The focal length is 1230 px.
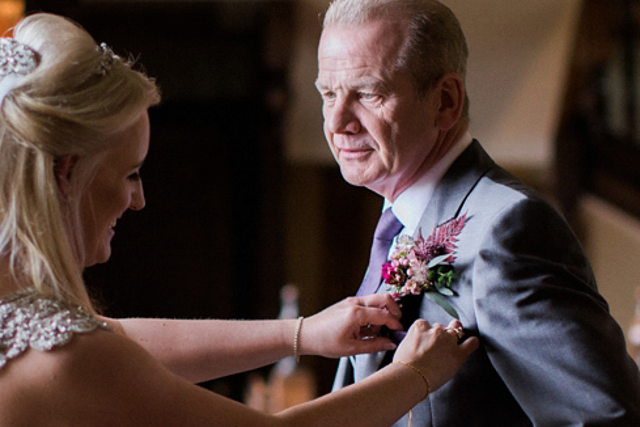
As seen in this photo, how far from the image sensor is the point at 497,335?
164 cm

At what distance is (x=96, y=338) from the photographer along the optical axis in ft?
4.59

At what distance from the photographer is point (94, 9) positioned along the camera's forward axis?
8.56 m

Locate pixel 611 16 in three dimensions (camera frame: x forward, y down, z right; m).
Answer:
(7.29, -1.09, 1.62)

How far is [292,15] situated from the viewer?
25.8 ft

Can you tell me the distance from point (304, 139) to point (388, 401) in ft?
25.3

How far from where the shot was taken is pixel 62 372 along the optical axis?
139cm

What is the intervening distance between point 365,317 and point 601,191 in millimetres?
8387

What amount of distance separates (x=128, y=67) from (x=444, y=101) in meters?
0.50

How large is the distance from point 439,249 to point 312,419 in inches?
12.8

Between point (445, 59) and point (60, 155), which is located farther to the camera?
point (445, 59)

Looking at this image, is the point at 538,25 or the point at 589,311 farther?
the point at 538,25

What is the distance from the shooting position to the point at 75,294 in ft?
4.88

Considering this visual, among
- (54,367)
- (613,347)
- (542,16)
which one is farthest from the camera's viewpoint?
(542,16)

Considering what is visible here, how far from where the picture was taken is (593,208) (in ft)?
34.6

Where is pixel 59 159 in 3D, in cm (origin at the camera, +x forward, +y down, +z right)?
(154, -7, -33)

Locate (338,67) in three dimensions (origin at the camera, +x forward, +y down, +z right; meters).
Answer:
(1.83, -0.21, 0.02)

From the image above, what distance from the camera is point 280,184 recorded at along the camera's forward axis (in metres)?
8.90

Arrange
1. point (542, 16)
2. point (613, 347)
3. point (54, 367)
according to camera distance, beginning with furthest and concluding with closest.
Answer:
point (542, 16), point (613, 347), point (54, 367)

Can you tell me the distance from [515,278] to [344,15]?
0.47m

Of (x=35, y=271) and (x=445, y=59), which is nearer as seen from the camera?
(x=35, y=271)

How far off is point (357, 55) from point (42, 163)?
525mm

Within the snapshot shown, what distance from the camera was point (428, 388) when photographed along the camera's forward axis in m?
1.63
